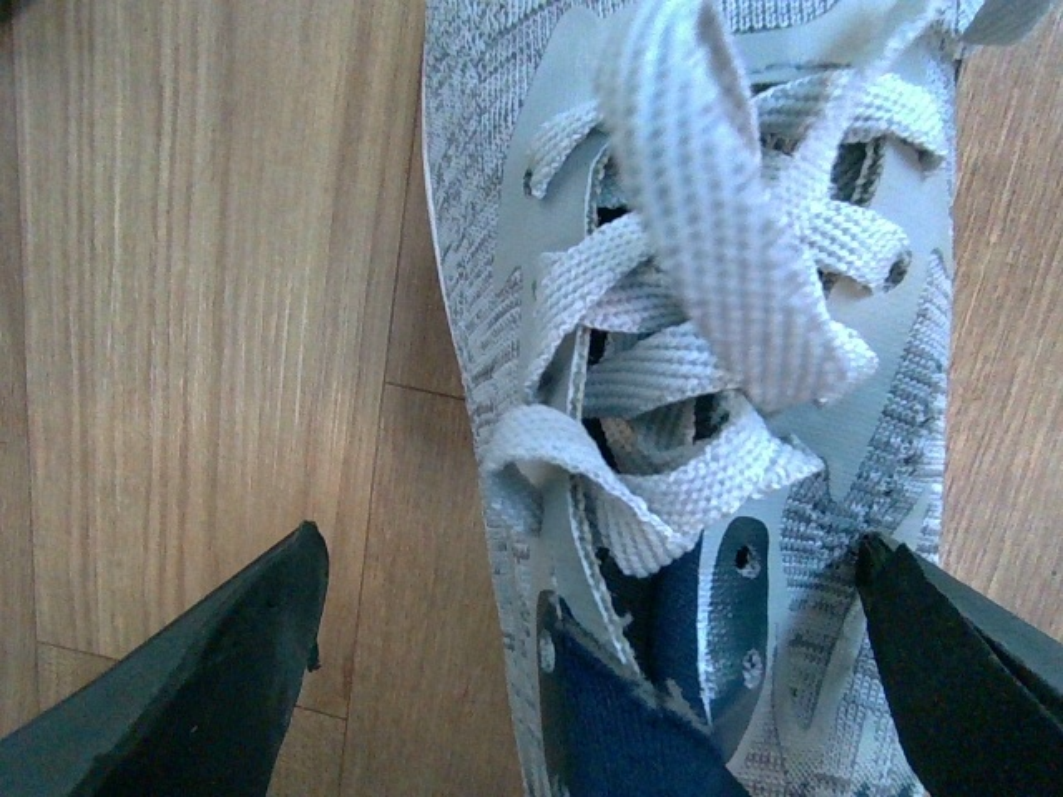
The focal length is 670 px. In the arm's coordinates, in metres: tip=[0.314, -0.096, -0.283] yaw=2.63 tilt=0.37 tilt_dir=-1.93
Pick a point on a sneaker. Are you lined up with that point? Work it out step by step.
Sneaker: at (691, 198)
Where the gripper would land: (588, 546)
Offset right in the image ≈ 0.006 m
Offset up in the image ≈ 0.047 m
Image right, in the arm's axes = (cos(yaw), sin(yaw)) = (cos(2.63), sin(2.63)) = (-0.872, 0.490)
Image up, in the arm's axes = (-sin(yaw), cos(yaw)) = (-0.490, -0.872)
Move = offset right · image right + offset up · image up = 0.006 · (-0.872, 0.490) + 0.047 · (-0.490, -0.872) = (-0.028, -0.038) m
Goal = tip + move = (0.314, -0.096) + (-0.028, -0.038) = (0.286, -0.134) m
Length of the move = √((-0.028)² + (-0.038)²) = 0.047 m
Lined up (within 0.02 m)? 0.047 ≥ 0.02, so no
